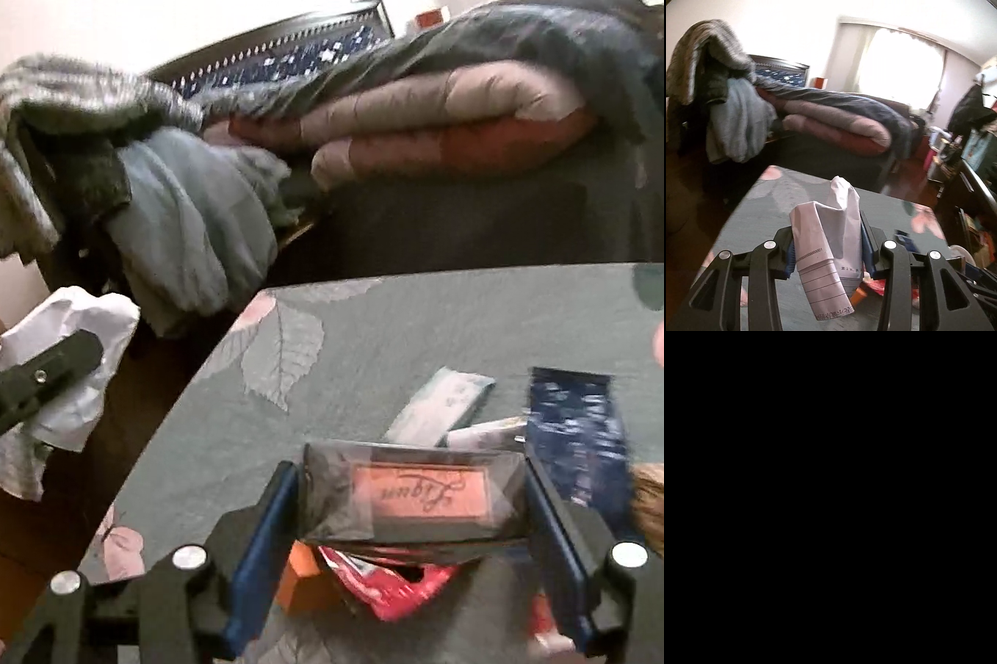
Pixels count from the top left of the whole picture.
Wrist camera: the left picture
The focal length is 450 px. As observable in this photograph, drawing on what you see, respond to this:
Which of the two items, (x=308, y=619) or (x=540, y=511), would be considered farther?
(x=308, y=619)

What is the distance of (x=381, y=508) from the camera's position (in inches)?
3.81

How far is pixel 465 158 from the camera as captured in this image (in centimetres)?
59.2

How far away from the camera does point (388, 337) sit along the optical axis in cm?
40.0

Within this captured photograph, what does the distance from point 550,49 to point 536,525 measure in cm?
57.5

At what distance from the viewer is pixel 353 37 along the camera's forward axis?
2.171 meters

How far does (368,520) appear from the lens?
0.316 ft

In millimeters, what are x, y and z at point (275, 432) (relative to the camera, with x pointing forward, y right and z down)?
(362, -47, 81)

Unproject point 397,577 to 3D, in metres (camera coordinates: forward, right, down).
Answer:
(0.174, 0.025, 0.107)

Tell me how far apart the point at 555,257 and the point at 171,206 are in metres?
0.614

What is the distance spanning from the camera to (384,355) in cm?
38.3

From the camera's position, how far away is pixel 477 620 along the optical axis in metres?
0.187

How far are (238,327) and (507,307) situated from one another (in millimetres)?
308

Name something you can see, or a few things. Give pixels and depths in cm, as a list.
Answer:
- orange label (410, 501): 9.7 cm
- red wrapper (404, 589): 17.3 cm
- pale flat wrapper (448, 401): 29.6 cm
- dark blue sachet (576, 435): 20.8 cm

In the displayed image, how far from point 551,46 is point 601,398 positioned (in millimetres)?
460

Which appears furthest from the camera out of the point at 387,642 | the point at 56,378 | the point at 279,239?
the point at 279,239

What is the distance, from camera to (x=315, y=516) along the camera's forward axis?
100 millimetres

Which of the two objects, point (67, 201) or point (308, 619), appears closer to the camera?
point (308, 619)
